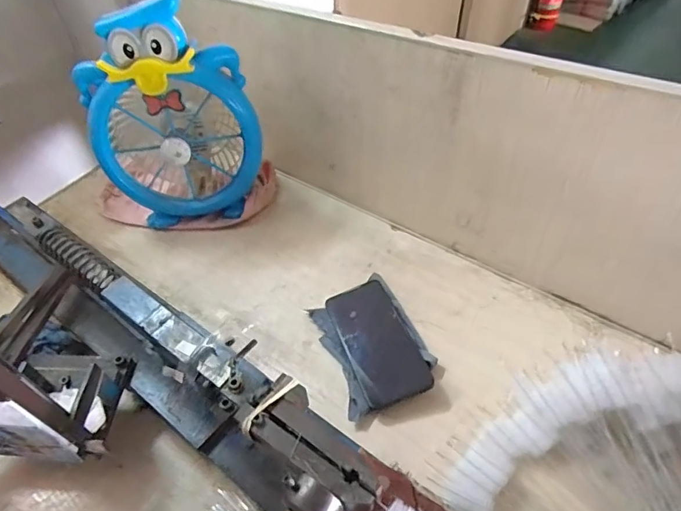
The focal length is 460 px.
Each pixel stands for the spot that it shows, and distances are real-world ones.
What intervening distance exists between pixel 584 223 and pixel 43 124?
45.30 inches

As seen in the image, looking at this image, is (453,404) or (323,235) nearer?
(453,404)

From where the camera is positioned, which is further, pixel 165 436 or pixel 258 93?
pixel 258 93

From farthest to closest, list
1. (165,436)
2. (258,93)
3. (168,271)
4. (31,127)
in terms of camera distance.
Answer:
(31,127)
(258,93)
(168,271)
(165,436)

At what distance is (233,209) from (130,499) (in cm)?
42.9

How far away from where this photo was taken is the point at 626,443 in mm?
441

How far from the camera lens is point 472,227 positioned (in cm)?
62.4

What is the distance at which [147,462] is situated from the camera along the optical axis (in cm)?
48.5

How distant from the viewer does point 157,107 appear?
0.597m

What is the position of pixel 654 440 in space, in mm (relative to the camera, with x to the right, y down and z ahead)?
(289, 171, 437)

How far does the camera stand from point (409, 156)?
63.5 centimetres

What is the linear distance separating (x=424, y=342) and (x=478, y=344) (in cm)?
6.4

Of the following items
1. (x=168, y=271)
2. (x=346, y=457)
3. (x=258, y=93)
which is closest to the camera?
(x=346, y=457)

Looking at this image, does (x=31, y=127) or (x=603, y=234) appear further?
(x=31, y=127)

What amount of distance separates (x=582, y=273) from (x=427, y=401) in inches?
9.20

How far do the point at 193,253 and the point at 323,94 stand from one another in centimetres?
30.6

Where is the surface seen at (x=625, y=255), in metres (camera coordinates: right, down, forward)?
(0.299, 0.001, 0.508)

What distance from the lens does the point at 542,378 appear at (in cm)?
47.7

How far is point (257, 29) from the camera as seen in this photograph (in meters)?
0.675

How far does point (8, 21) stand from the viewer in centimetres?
83.8

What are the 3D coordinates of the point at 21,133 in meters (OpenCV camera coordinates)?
(-0.741, -0.282, 1.046)

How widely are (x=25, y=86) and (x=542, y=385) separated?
113.9cm

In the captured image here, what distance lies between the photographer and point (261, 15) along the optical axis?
0.649m
